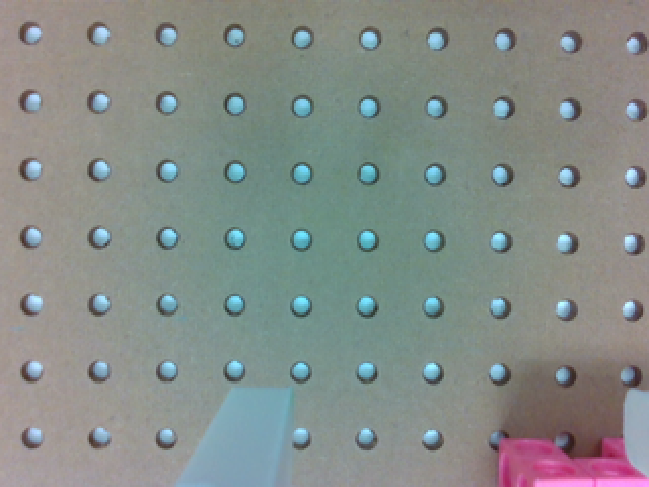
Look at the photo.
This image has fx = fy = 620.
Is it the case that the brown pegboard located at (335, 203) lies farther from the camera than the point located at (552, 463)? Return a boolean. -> true
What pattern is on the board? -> It has a regular grid of small round holes.
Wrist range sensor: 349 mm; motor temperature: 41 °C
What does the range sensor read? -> 349 mm
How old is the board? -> Can't tell from the photo.
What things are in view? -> A board with holes, a pink plastic object, and pale gripper fingers.
